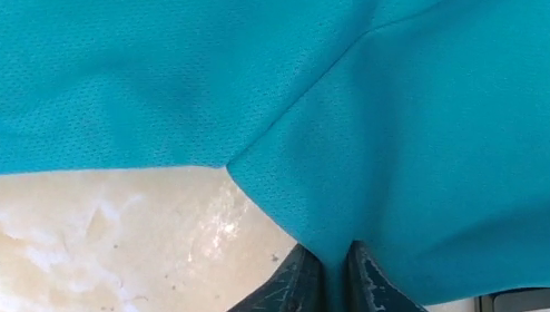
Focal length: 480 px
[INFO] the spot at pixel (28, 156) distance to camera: 6 inches
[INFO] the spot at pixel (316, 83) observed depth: 5 inches
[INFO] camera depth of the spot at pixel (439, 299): 5 inches
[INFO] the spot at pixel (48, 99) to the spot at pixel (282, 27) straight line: 3 inches
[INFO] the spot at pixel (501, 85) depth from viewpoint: 5 inches
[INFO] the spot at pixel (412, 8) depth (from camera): 5 inches
